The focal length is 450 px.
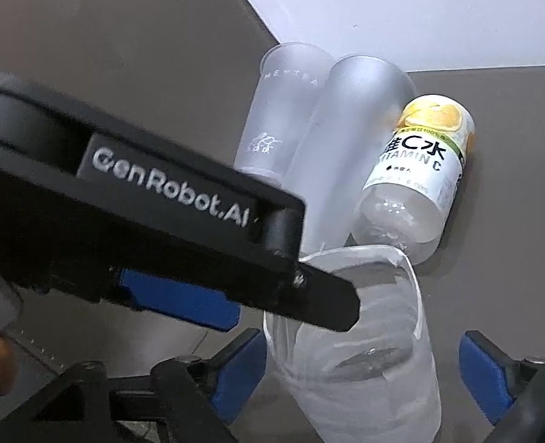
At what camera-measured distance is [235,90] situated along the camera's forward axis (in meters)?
0.424

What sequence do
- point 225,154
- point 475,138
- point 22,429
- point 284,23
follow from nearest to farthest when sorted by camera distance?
point 22,429
point 475,138
point 225,154
point 284,23

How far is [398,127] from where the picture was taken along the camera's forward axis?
317 mm

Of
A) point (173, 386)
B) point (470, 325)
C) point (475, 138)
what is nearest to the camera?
point (173, 386)

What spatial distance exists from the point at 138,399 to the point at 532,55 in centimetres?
44.7

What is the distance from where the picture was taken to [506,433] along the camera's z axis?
60mm

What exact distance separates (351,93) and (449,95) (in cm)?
12.6

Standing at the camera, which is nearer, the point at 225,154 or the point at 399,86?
the point at 399,86

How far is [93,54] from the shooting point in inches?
12.47

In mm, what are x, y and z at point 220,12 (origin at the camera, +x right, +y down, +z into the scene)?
(-59, -208, 419)

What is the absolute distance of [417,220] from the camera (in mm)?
259

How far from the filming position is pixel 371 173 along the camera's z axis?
0.299 metres

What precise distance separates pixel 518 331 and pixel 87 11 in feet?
1.273

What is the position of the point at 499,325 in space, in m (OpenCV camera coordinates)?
(0.136, 0.064, 0.243)

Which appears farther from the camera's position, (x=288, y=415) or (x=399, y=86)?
(x=399, y=86)

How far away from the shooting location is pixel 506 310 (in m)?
0.247

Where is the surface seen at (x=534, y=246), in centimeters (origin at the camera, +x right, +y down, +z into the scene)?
(17.5, 1.6, 26.6)

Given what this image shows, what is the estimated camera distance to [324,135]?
33.0 cm

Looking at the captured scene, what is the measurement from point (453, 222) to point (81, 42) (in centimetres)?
31.3

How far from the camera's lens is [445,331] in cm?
25.5

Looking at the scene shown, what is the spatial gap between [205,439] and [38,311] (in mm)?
247

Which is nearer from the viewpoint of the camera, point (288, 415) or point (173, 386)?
point (173, 386)

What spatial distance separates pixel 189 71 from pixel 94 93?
100mm
